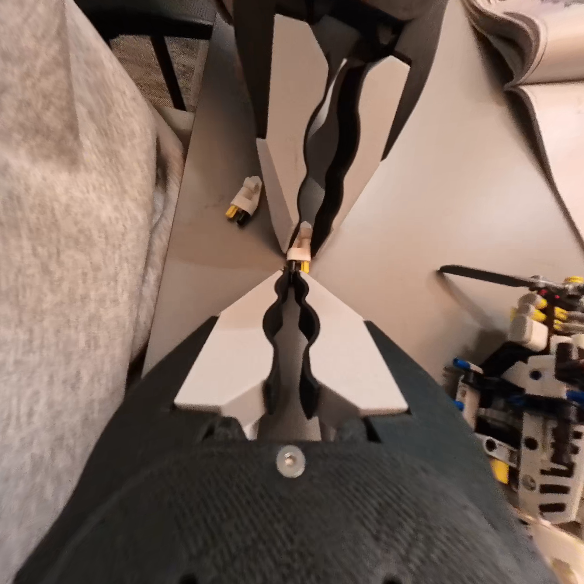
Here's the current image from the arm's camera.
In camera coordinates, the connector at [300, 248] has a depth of 15.6 centimetres.
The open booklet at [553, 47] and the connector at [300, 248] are 26.9 centimetres apart.
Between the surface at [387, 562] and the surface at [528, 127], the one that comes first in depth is the surface at [387, 562].
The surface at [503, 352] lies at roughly 14.2 centimetres from the camera.
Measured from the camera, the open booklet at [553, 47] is 19.7 centimetres away.
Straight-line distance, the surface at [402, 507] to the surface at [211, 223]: 15.8 centimetres.
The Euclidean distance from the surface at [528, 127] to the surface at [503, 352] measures 21.5 centimetres.
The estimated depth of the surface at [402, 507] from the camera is 4.4 centimetres.
